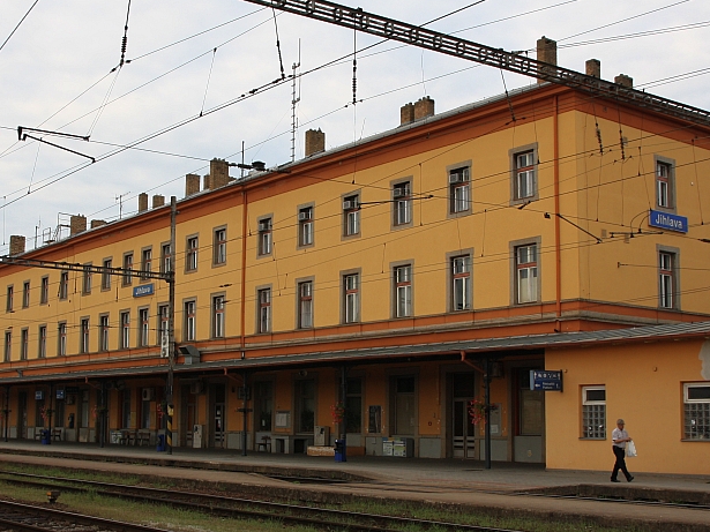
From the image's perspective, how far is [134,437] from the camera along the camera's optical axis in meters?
42.6

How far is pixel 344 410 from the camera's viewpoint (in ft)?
98.6

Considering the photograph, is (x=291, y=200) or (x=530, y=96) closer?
(x=530, y=96)

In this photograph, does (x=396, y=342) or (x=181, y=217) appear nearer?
(x=396, y=342)

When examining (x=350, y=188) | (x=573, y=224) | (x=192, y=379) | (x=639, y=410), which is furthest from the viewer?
(x=192, y=379)

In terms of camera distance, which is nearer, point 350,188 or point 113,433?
point 350,188

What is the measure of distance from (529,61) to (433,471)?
10.6 meters

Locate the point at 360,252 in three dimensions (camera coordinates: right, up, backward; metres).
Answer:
(0.19, 0.46, -32.71)

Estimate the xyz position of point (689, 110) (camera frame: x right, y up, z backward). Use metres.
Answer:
(8.12, 3.78, -24.16)

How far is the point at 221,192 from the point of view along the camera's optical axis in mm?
39411

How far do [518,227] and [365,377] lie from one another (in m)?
7.72

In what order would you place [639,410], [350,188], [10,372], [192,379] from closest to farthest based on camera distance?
1. [639,410]
2. [350,188]
3. [192,379]
4. [10,372]

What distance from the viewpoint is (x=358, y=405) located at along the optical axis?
32.3 m

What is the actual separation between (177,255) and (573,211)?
21220 mm

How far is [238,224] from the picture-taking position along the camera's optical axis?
38869 mm

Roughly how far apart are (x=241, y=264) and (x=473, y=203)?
41.1 feet

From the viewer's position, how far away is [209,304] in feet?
132

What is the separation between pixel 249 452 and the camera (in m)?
35.3

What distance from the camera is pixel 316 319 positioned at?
34.3m

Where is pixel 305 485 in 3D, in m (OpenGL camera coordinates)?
(-1.06, -4.67, -20.46)

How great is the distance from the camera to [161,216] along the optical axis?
1692 inches

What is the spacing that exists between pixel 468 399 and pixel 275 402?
9.34 metres

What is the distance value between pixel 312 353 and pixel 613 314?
10.6 metres
